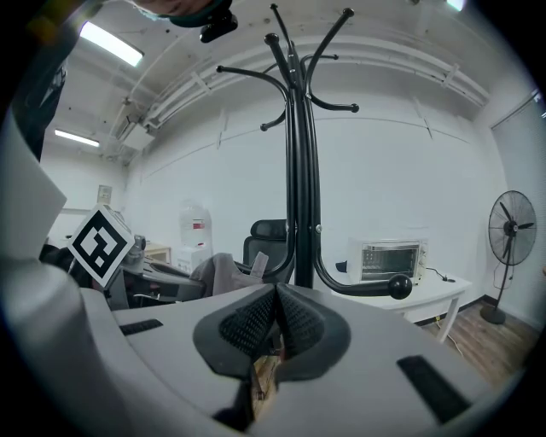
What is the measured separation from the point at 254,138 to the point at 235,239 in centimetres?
113.8

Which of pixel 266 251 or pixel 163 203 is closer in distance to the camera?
pixel 266 251

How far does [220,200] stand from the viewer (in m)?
1.398

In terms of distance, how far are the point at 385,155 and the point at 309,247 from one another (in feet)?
4.480

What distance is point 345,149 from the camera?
1.029 m

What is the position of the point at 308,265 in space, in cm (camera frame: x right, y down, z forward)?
(4.8, 6.7, 18.2)

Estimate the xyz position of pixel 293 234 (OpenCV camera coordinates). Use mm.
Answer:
(27, 22, 191)

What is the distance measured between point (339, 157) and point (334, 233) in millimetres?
690

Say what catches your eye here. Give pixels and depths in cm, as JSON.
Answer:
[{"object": "toaster oven", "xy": [390, 256], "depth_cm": 52.2}, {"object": "cap", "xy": [212, 274], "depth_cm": 18.3}, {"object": "pole", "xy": [299, 171], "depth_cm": 18.5}]

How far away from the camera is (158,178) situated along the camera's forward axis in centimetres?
188.6

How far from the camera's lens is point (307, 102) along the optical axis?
0.183m

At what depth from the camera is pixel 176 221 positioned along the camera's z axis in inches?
64.65

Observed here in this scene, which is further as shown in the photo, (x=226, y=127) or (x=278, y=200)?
(x=226, y=127)

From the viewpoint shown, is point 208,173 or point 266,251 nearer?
point 266,251

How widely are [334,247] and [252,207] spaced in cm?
84.8

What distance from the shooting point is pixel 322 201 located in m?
1.083

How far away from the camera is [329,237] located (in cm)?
104.9

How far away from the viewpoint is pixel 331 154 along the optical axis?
3.497ft
